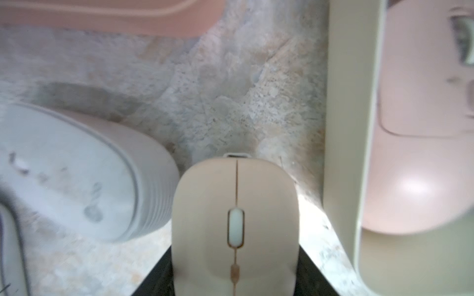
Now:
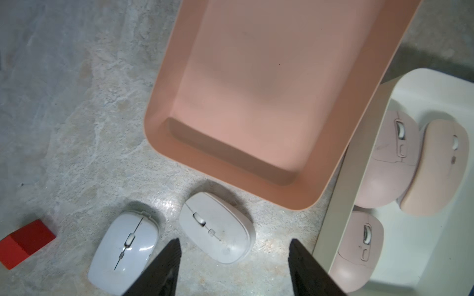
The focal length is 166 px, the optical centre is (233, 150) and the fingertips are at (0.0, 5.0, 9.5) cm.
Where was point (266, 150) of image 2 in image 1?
out of view
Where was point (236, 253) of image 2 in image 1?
[118, 216]
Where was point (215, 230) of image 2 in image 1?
[47, 172]
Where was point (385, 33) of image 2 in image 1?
out of view
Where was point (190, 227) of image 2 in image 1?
[13, 181]
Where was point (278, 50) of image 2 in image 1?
out of view
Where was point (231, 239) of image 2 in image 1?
[88, 182]
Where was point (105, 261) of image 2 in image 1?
out of view
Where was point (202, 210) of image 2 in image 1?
[18, 141]
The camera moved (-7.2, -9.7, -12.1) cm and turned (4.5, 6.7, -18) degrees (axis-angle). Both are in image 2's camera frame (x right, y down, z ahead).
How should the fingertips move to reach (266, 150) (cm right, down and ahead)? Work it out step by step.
Same point in image 1: out of view, so can't triangulate
Depth by eye: about 19.9 cm
Right of the camera = (x - centre x) * depth / focal length = (266 - 233) * 19.9 / 166 = 4.0 cm
Down from the camera = (y - centre y) * depth / focal length = (150 - 150) * 19.9 / 166 = 0.0 cm
From the fingertips = (right, down, depth) - fingertips = (4.0, 0.0, 19.9) - (0.0, 5.0, 9.5) = (4.0, -5.0, 10.4) cm
Between the fingers? no
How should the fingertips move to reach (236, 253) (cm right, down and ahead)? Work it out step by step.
Same point in image 1: (118, 216)
Lens distortion: small
Corrected for the turn = (118, 216) rotated by (-4.5, -6.7, 18) degrees = (63, 191)
Parallax in x = 63 - 236 = -173 px
Pixels from centre = 63 - 233 = -170 px
Depth = (focal length * move right - pixels from centre * move ahead) / parallax = (166 * (-7.2) - (-170) * (-12.1)) / (-173) = (-1195.2 - 2057) / (-173) = -3252.2 / (-173) = 18.8 cm
Right of the camera: about 0.3 cm
Down from the camera: about 10.9 cm
From the fingertips = (right, down, depth) - fingertips = (0.3, 10.9, 18.8) - (0.0, 5.0, 9.5) = (0.3, 5.9, 9.3) cm
Between the fingers? no
